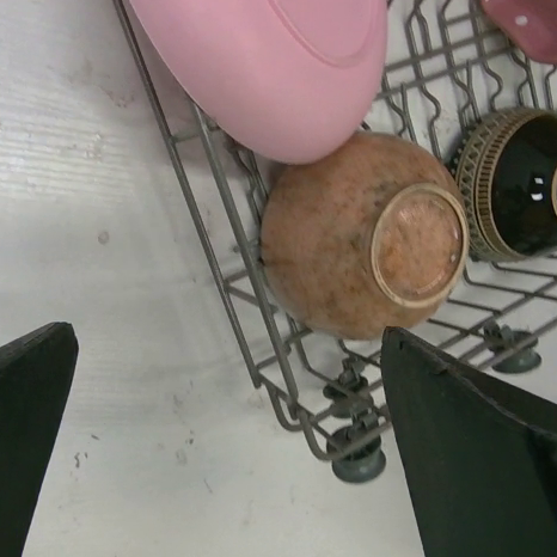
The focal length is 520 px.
* **the dish rack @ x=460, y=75 depth value:** 36.2 centimeters
* **the terracotta bowl @ x=365, y=231 depth value:** 26.3 centimeters
* **the terracotta bowl @ x=365, y=231 left-right relation to gripper:** Right
* **lateral correction for the dish rack:** 15.4 centimeters to the right
